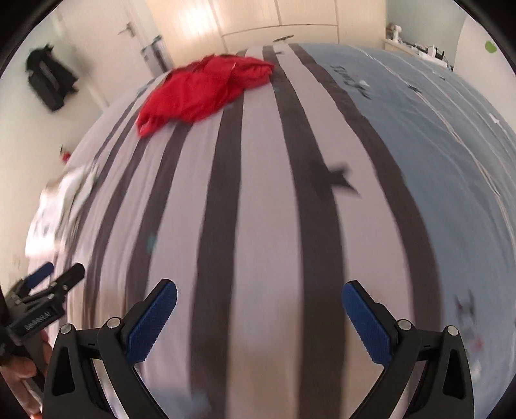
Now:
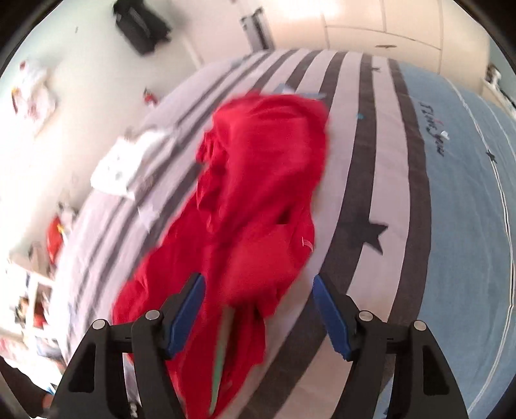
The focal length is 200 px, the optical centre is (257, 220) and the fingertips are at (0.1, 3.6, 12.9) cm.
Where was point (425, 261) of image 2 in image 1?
[401, 183]
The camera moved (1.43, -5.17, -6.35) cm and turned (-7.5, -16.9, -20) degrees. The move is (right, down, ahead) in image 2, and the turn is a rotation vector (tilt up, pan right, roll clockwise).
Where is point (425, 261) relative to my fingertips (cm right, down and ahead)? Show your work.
In image 1: (401, 183)
Lens distortion: too large to triangulate
Depth ≈ 20.3 cm
Right of the camera ≈ 23.9 cm
Down from the camera ≈ 5.9 cm
From the fingertips = (right, down, depth) - fingertips = (23.9, 5.9, 20.3) - (0.1, 3.6, 12.9) = (23.8, 2.3, 7.4) cm
If I closed now, would that point be between the fingertips? no
